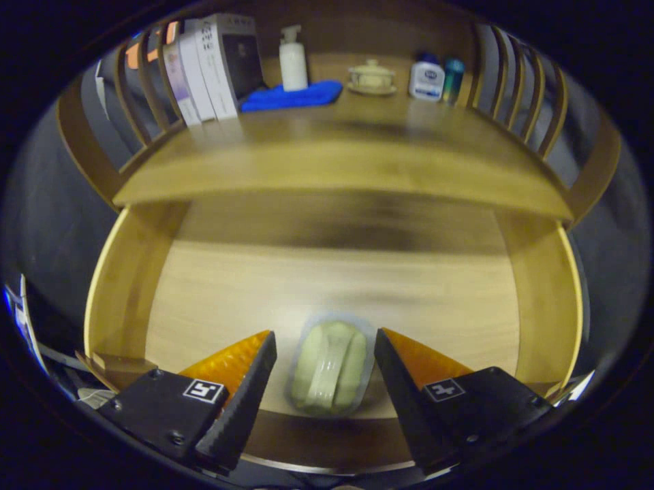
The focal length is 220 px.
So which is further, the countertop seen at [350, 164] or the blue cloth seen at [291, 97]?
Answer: the blue cloth
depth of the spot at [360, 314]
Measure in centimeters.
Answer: roughly 21.0 cm
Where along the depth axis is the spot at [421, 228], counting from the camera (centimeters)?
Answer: roughly 26.4 cm
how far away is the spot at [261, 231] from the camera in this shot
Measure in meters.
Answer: roughly 0.278 m
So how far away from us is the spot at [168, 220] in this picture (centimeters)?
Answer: roughly 26.1 cm
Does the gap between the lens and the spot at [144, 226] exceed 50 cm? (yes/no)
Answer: no
